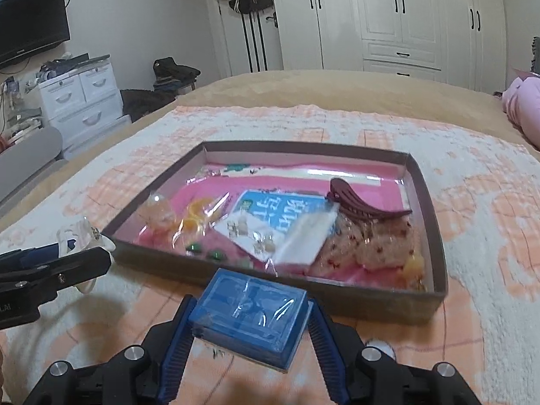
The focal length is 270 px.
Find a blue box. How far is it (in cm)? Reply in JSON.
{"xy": [251, 314], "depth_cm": 9.7}
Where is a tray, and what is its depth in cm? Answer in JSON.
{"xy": [435, 229], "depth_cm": 18.6}
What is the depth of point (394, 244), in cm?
18.6
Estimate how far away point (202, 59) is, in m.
2.640
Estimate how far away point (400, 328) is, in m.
0.165
